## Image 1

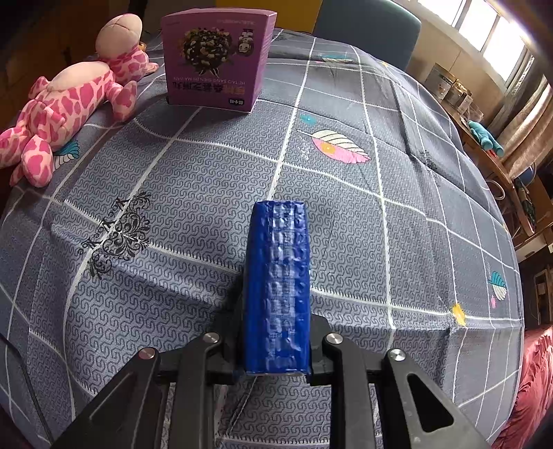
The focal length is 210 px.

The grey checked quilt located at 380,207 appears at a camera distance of 6.9 inches.
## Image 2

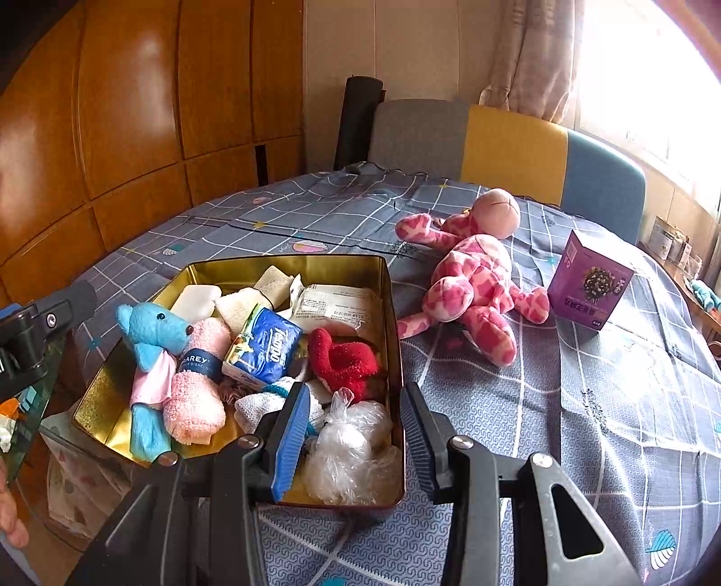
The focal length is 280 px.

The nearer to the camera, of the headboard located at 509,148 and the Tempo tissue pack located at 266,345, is the Tempo tissue pack.
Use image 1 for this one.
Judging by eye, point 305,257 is 3.4 inches from the camera.
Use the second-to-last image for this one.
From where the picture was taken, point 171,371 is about 2.4 inches away.
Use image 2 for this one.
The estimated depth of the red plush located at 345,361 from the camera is 8.2 inches.
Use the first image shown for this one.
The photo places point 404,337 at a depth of 4.8 inches.
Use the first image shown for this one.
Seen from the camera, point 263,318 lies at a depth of 2.9 inches.
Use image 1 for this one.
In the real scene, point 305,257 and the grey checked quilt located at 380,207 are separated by 5.2 inches, point to point.
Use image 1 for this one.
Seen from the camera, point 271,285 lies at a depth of 3.1 inches.
